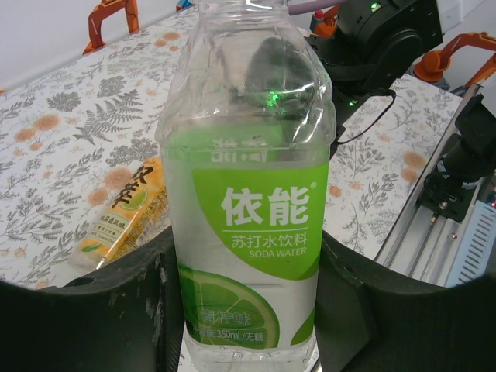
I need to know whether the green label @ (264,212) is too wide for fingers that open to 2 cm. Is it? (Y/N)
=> Y
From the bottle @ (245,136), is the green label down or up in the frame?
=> down
